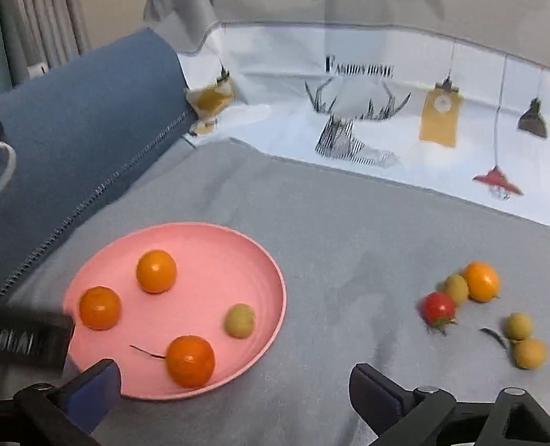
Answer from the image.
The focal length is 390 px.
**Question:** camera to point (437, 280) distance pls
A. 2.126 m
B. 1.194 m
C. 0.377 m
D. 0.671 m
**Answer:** C.

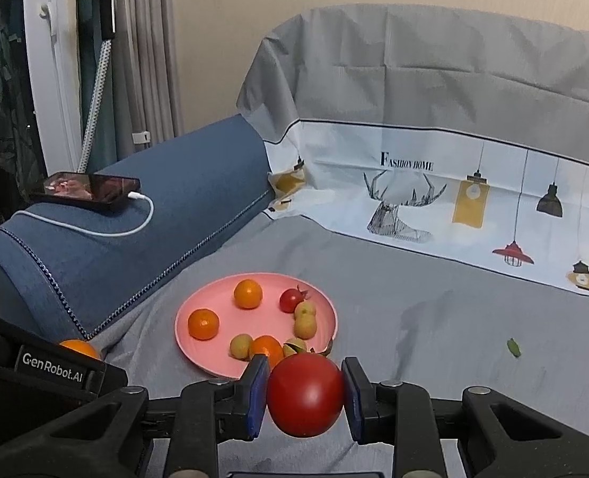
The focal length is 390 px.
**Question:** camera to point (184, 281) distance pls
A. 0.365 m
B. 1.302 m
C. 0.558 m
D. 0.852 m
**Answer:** C.

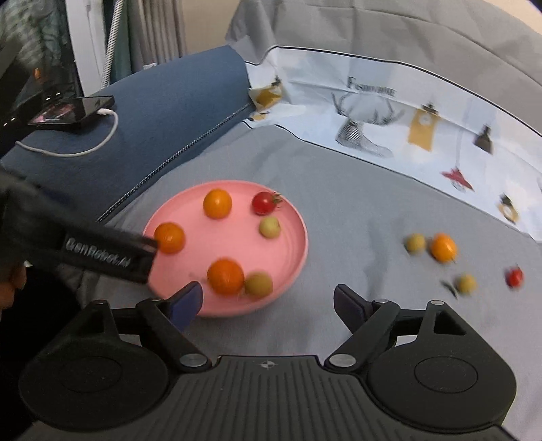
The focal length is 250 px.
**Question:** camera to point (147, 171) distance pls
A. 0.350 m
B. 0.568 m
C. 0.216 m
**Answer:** A.

